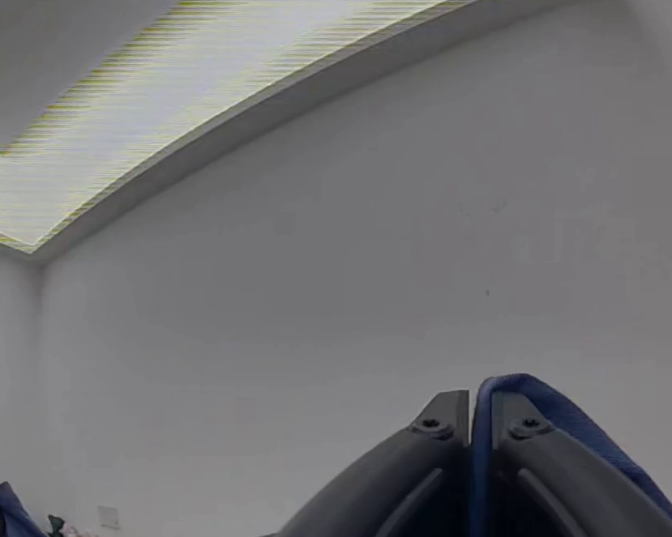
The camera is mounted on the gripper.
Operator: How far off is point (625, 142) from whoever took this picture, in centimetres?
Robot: 101.0 centimetres.
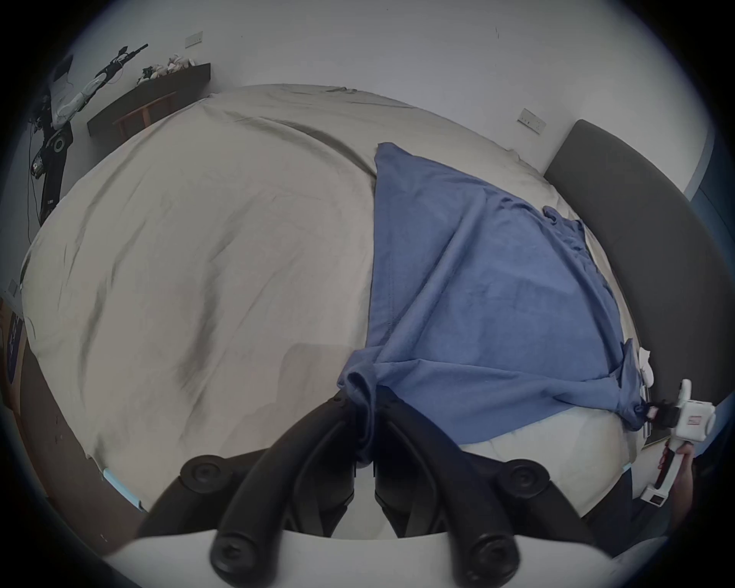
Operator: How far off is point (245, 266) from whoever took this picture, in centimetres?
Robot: 17.7 centimetres.
